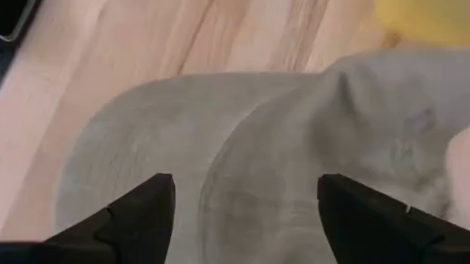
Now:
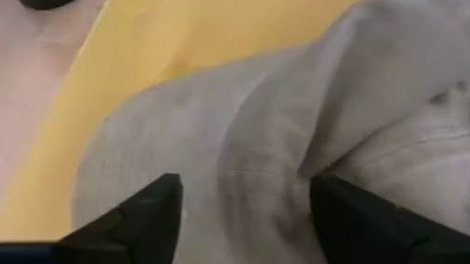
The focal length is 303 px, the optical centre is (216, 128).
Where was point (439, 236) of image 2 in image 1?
on the gripper
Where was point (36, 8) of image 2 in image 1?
out of view
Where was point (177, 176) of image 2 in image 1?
on the gripper
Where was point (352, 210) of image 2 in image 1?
on the gripper
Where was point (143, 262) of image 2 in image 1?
on the gripper
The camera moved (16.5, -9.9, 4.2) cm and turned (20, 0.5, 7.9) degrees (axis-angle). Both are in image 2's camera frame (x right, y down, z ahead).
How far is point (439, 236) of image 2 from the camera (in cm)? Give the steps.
Match in image 1: it moves with the camera, so can't triangulate
Depth by eye ≈ 6.0 cm
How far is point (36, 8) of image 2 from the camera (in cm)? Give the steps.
Match in image 1: out of view, so can't triangulate
Depth by eye ≈ 25.0 cm
